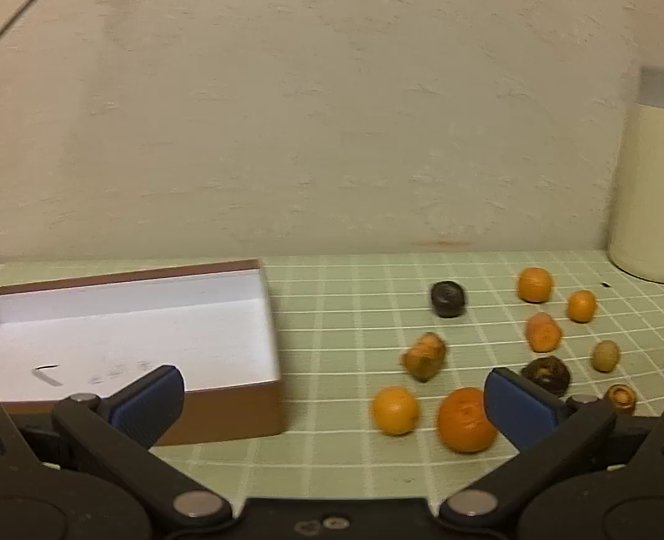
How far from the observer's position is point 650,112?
1.461ft

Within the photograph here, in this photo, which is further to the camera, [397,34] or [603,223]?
[603,223]

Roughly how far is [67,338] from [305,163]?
355 millimetres

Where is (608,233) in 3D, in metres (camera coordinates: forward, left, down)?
(0.614, -0.416, -0.053)

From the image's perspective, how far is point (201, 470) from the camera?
27.6 cm

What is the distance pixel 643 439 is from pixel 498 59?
561 mm

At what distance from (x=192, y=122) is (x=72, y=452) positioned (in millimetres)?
549

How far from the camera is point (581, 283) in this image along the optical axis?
50.7cm

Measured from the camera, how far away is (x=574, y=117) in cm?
55.0

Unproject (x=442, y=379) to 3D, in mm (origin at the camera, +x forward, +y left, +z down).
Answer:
(363, -89, 89)

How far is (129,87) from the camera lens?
0.542 m

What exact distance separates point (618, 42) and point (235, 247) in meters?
0.616

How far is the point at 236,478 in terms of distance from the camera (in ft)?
0.886

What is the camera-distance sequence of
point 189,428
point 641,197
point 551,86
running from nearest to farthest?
point 189,428, point 641,197, point 551,86

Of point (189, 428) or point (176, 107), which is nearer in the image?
point (189, 428)

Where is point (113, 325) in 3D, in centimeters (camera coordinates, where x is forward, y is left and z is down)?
(44.8, 22.9, 5.8)

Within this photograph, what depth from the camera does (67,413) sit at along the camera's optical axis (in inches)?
3.31

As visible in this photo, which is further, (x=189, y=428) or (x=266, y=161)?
(x=266, y=161)

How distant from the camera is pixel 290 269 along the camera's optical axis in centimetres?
56.9

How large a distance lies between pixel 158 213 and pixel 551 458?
61.8 cm

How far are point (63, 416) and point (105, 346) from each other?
0.367 m

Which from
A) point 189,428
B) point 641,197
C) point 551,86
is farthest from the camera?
point 551,86

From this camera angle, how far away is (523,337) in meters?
0.411
